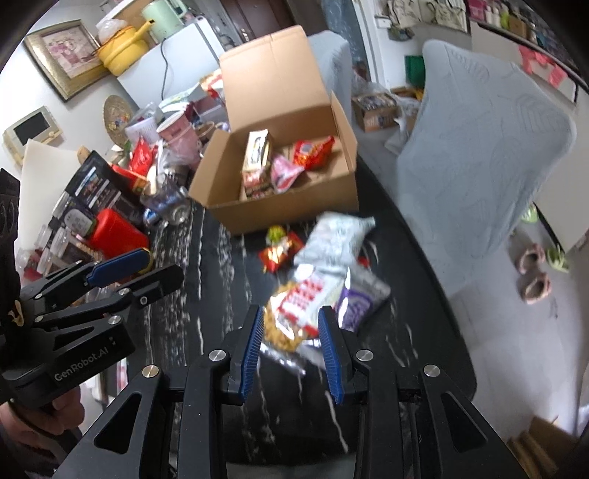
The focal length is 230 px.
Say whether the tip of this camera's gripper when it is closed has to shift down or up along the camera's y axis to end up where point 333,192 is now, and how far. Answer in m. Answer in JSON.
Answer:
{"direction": "up", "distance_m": 0.120}

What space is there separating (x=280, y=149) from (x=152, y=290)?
0.46m

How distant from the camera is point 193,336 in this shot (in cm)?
33.7

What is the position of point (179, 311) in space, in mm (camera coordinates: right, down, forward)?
(-201, 109, 371)

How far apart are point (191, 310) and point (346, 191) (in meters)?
0.32

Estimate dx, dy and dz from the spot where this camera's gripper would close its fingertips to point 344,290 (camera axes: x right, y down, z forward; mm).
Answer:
(60, 7, 117)

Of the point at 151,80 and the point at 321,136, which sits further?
the point at 151,80

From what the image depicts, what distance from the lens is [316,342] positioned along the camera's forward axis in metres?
0.24

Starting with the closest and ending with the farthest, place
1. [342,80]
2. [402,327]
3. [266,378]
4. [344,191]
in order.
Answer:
[402,327]
[266,378]
[344,191]
[342,80]

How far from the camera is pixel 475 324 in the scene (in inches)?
16.75

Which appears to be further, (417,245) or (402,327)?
(417,245)

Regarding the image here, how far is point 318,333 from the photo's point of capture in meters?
0.23

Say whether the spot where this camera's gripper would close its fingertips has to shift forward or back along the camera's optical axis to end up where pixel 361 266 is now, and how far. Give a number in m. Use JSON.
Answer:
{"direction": "forward", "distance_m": 0.129}

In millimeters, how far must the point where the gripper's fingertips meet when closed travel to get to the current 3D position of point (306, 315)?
124

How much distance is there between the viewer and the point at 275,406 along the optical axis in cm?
24.8

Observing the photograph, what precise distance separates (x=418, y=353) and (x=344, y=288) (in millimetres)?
129

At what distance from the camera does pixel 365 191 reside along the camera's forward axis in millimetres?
367

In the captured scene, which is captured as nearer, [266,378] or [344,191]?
[266,378]

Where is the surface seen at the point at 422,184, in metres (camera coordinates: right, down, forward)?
(0.373, -0.188, 0.539)

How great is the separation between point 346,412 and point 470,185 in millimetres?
534

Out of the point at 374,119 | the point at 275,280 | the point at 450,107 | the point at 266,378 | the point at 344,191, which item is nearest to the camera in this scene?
the point at 266,378

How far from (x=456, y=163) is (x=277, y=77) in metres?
0.47

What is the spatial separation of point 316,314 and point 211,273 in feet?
0.73

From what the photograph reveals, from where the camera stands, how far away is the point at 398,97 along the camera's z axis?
1423mm

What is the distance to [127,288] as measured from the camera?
0.10 meters

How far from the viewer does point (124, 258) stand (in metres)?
0.14

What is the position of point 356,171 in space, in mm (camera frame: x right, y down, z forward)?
(126, -150, 395)
